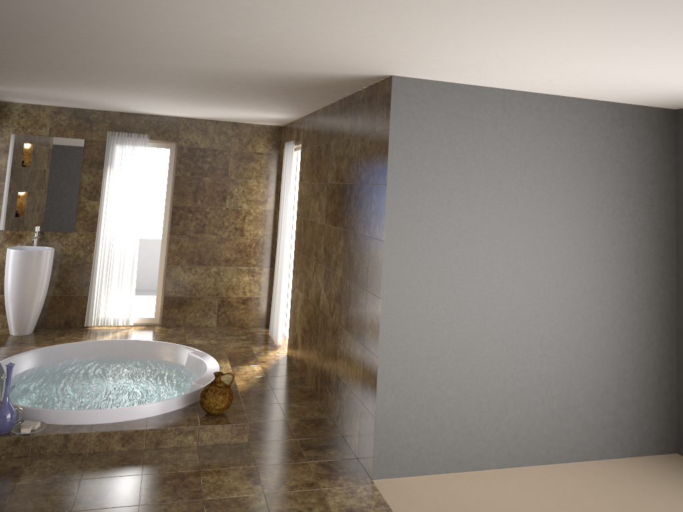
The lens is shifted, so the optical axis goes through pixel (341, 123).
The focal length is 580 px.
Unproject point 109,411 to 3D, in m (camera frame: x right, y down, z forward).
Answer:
(-1.52, 1.89, 3.79)

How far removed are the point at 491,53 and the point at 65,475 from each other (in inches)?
134

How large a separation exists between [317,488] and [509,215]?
2062 millimetres

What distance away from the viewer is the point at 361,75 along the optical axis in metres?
3.83

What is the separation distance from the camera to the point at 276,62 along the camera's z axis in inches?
142

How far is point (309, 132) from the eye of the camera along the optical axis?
5.94m

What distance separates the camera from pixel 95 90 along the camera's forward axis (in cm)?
525

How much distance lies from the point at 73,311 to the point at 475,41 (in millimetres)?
5820

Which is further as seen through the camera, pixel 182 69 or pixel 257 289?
pixel 257 289

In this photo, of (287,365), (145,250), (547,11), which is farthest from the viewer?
(145,250)

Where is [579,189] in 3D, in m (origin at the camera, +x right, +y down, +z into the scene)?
(1.70, 0.47, 4.11)

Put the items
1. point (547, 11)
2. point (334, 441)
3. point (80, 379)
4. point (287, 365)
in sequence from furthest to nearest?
point (287, 365)
point (80, 379)
point (334, 441)
point (547, 11)

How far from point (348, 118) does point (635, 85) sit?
207 centimetres

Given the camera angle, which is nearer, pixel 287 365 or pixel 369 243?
pixel 369 243

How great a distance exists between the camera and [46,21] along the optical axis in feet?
9.69

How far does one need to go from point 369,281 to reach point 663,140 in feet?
8.20

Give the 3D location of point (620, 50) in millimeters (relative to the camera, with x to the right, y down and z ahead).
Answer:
(1377, -361, 2844)

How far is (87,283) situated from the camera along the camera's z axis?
6604mm

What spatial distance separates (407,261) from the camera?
3.69m

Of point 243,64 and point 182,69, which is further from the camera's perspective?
point 182,69

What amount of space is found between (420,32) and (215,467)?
290 cm

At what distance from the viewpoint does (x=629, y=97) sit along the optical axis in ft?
13.2

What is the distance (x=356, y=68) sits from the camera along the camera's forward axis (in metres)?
3.63
